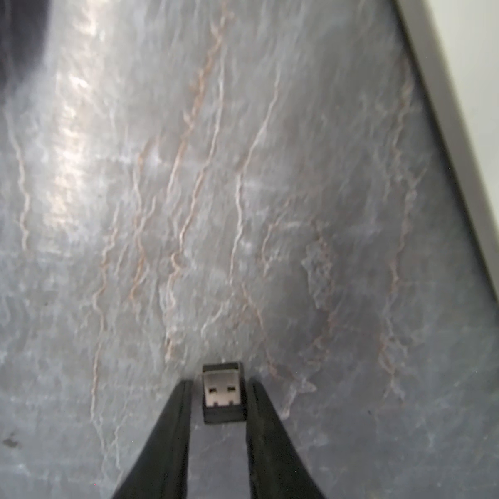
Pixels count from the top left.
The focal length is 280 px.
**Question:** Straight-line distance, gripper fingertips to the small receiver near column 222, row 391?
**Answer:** approximately 0.8 cm

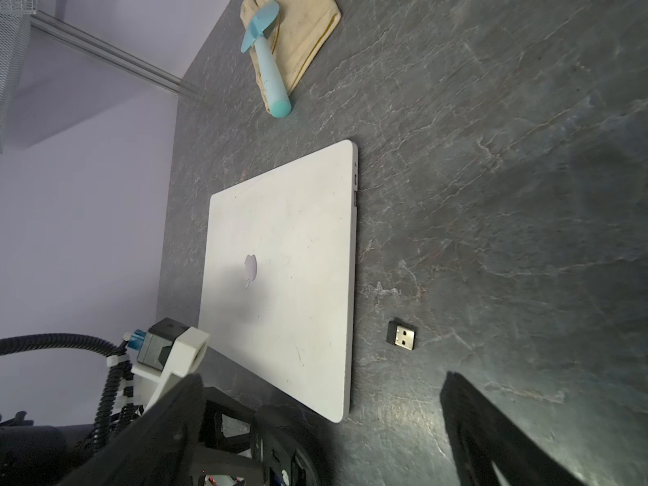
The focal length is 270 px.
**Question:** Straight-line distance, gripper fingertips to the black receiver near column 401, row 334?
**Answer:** approximately 10.6 cm

